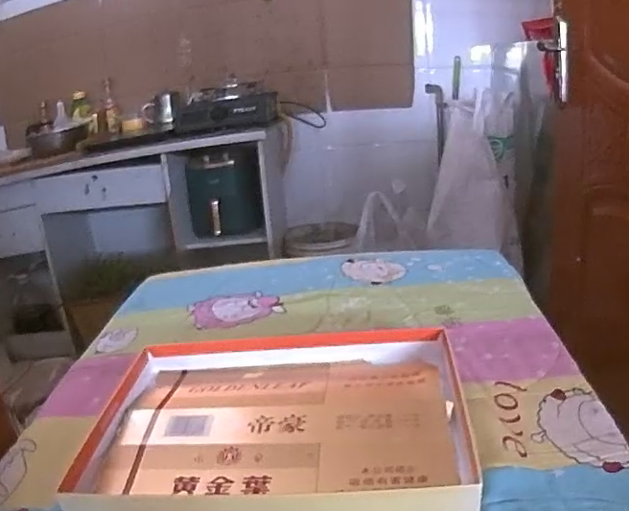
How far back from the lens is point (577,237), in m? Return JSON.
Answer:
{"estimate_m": 1.117}
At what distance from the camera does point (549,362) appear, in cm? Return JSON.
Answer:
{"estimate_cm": 53.7}
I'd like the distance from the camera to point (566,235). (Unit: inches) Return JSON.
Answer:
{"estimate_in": 46.4}
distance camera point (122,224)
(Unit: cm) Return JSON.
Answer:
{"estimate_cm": 226.7}
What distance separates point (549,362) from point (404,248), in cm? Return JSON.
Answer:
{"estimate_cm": 107.9}
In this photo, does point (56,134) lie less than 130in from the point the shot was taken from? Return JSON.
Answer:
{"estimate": true}
